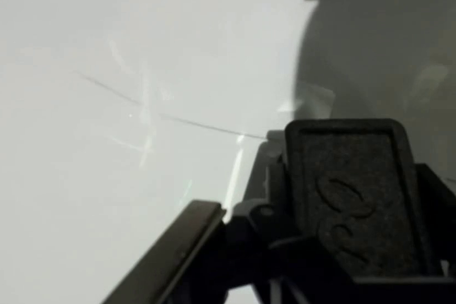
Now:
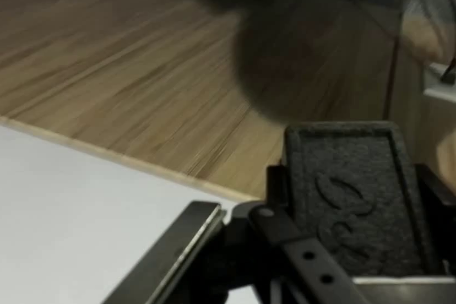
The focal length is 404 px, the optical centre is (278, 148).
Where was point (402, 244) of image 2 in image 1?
moved
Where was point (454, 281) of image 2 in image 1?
on the gripper
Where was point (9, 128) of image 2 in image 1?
out of view
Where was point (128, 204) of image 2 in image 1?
out of view
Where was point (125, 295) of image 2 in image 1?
on the gripper
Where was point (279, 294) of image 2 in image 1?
on the gripper
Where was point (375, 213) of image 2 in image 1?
moved
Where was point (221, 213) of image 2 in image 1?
on the gripper
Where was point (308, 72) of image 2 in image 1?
out of view
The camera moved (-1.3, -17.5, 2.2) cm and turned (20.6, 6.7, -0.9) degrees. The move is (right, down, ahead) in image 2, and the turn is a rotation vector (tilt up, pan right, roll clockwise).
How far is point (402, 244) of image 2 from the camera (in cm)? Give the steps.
Same point in image 1: it moved, so can't triangulate
Estimated depth ~ 13.3 cm
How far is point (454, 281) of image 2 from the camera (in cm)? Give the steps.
Same point in image 1: it moves with the camera, so can't triangulate
Estimated depth ~ 10.0 cm
